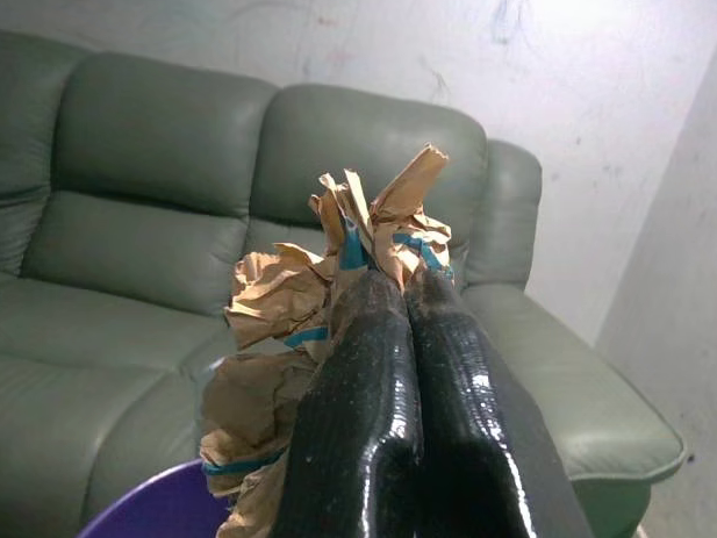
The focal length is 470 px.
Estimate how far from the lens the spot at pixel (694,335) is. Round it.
103 cm.
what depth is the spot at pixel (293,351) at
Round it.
13 cm.
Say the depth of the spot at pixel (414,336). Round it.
7 cm.
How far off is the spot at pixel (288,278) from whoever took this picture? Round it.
12 cm.
